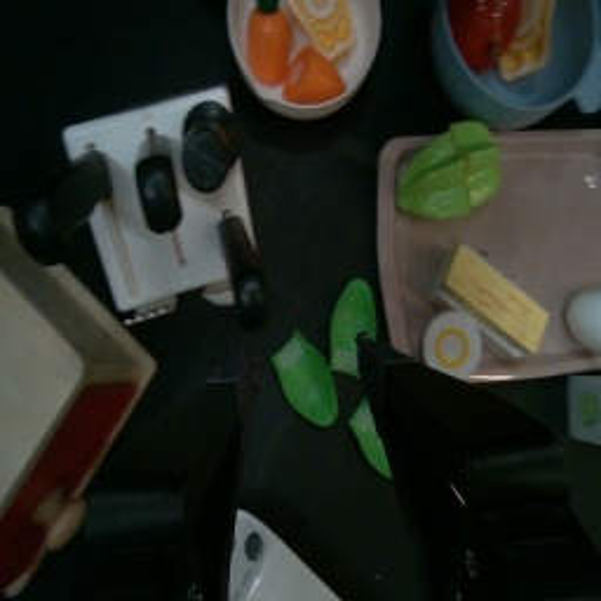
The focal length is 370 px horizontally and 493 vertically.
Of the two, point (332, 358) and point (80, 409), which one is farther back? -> point (332, 358)
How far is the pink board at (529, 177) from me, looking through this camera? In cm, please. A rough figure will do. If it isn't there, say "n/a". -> about 31 centimeters
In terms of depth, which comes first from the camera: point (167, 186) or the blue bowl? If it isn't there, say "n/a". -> point (167, 186)
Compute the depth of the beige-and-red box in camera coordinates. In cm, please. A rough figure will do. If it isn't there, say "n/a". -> about 16 centimeters
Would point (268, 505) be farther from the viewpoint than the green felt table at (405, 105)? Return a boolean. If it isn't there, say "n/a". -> n/a
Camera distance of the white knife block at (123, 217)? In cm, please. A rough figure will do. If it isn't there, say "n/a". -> about 16 centimeters
